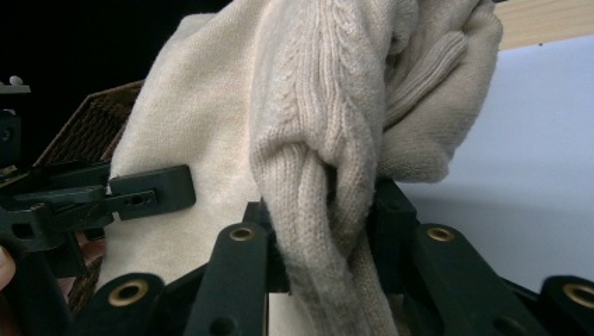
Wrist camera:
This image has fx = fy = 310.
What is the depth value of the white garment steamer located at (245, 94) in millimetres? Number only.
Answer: not found
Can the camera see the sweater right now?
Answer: yes
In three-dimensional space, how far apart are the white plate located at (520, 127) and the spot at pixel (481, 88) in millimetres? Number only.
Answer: not in view
